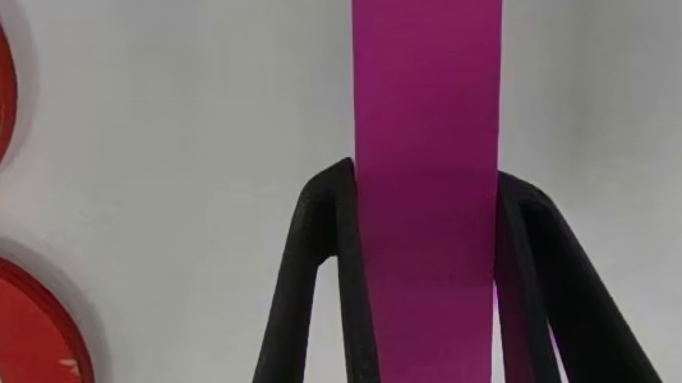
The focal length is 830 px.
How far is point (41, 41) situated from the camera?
0.184 metres

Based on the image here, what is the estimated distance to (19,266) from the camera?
7.82 inches

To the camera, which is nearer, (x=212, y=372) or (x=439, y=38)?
(x=439, y=38)

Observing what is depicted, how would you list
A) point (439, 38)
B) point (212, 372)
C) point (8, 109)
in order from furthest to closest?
point (212, 372) > point (8, 109) > point (439, 38)

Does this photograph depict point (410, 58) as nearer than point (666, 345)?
Yes

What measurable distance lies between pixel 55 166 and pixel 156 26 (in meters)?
0.041

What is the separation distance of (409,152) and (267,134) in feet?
0.254

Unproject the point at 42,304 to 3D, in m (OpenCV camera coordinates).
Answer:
(-0.070, 0.027, 0.195)

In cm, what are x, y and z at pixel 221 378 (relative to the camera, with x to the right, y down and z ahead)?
(-3.0, 4.7, 20.5)

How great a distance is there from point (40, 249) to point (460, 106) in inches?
4.90

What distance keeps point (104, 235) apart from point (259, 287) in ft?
0.127

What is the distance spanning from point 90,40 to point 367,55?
3.70 inches

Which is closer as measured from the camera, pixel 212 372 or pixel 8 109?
pixel 8 109

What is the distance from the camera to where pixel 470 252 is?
11.9cm

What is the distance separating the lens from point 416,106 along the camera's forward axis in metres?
0.113

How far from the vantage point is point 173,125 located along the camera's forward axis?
18.8cm

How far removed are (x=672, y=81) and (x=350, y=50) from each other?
0.071 metres

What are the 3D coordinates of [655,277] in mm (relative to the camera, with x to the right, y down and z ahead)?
(75, 21, 193)

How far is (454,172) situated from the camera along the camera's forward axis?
11.6 centimetres

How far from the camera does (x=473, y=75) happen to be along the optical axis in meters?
0.111

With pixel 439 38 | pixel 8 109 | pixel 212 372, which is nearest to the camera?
pixel 439 38

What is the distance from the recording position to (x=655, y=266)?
192 millimetres

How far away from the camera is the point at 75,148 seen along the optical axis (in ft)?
0.624
